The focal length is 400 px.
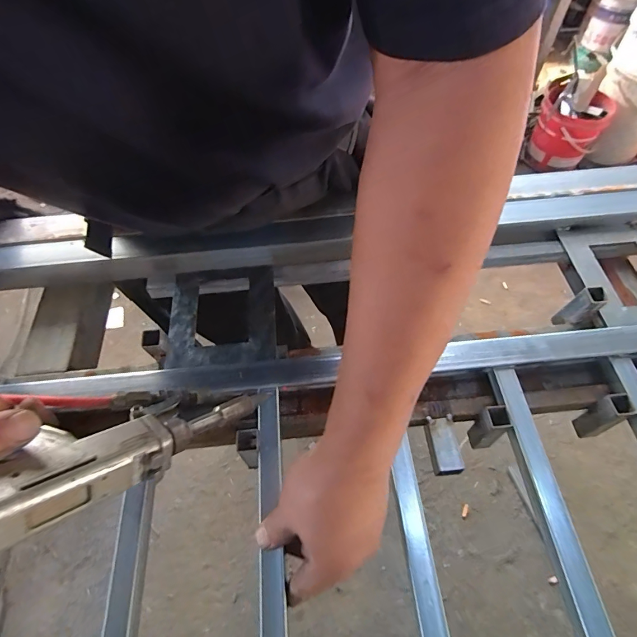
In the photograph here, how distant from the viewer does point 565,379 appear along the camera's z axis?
0.425 metres

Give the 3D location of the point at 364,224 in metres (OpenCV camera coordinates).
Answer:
(0.028, -0.058, 0.244)

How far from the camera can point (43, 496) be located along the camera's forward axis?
0.734 ft

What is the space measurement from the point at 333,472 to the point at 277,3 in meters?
0.254

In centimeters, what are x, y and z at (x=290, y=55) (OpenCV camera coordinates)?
(-1.5, -13.9, 20.9)

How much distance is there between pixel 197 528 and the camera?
3.416ft

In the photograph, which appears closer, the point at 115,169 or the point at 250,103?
the point at 250,103

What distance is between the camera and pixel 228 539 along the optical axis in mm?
1026

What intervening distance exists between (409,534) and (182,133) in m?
0.343

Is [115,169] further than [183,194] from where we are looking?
No

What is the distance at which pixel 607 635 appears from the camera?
0.288 m

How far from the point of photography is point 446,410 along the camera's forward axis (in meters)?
0.403

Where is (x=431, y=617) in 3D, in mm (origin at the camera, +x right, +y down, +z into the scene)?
(86, 225, 299)

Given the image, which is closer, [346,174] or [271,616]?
[271,616]

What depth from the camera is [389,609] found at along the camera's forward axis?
3.132ft

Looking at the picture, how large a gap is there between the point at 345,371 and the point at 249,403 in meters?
0.132

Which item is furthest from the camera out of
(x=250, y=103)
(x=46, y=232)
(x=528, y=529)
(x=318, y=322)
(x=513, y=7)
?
(x=318, y=322)

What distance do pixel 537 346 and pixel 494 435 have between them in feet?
0.338

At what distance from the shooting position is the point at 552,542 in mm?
327

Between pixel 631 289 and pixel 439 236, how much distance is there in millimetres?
416

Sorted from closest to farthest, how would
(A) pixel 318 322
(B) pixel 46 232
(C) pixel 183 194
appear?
1. (C) pixel 183 194
2. (B) pixel 46 232
3. (A) pixel 318 322

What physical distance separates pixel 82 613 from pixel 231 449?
1.618 ft

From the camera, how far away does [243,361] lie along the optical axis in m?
0.420
